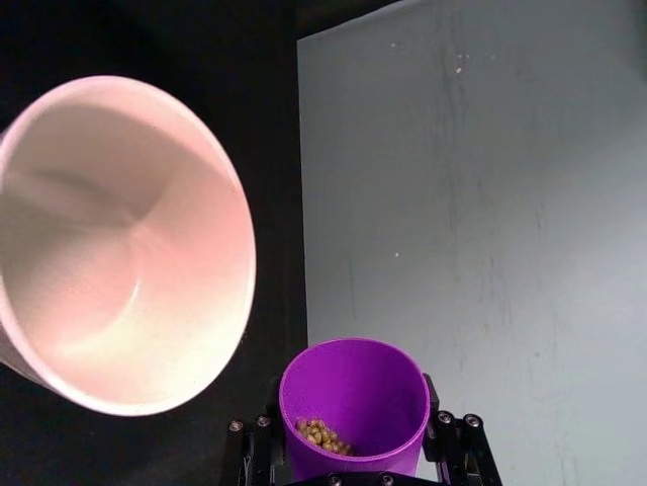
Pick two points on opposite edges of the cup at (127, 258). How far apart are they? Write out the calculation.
Physical size ≈ 12.6 cm
Endpoints: (127, 79), (127, 415)
Apparent size = 415 − 79 = 336 px
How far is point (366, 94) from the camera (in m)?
0.769
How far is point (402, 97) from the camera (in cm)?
74.0
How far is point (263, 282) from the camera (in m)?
0.374
